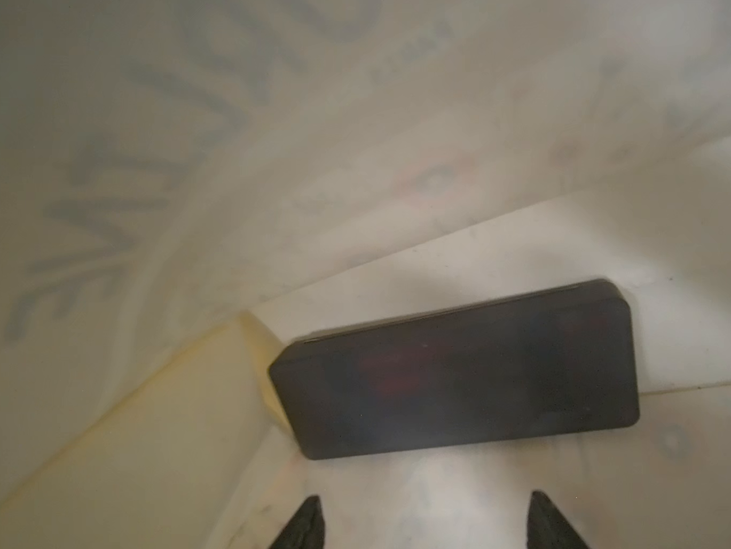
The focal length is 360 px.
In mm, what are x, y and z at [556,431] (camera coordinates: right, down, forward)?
(97, 74, 167)

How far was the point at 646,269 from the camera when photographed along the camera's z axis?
15.1cm

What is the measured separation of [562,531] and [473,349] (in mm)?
101

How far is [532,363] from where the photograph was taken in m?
0.161

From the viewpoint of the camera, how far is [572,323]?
0.150 metres

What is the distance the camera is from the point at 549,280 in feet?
0.541

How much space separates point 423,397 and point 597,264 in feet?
0.346

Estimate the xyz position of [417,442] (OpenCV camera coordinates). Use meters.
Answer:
(0.030, 0.087, 0.192)

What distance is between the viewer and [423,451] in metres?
0.200

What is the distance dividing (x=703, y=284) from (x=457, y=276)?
0.113 m

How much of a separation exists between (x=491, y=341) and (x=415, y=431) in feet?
0.215

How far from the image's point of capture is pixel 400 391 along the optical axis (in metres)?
0.186

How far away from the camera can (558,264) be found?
162 mm

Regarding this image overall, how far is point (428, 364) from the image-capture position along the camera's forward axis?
0.580 feet

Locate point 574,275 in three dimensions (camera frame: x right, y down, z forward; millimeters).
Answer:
(101, 0, 161)

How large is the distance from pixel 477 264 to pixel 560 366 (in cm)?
6.0

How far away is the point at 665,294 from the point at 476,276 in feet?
0.292

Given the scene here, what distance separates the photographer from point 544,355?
15.8cm
